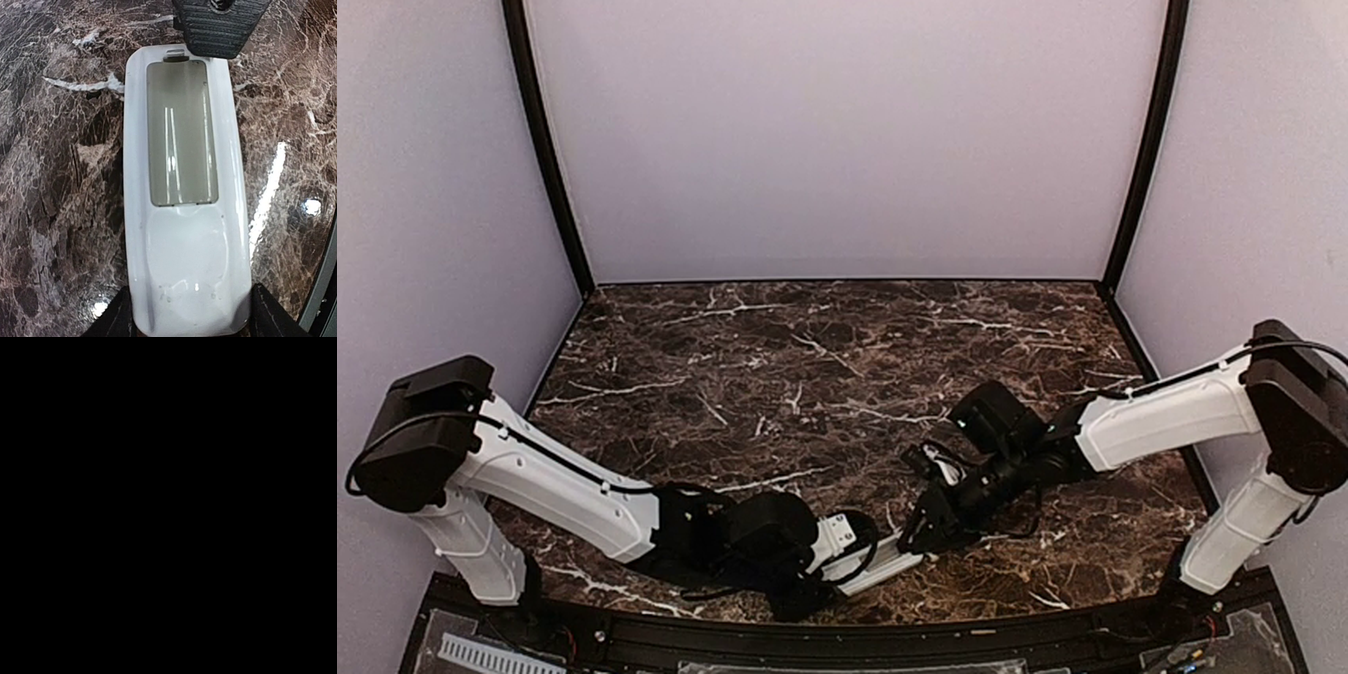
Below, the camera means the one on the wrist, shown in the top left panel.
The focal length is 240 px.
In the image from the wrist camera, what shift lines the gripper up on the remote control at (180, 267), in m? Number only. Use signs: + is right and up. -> [-0.005, 0.022]
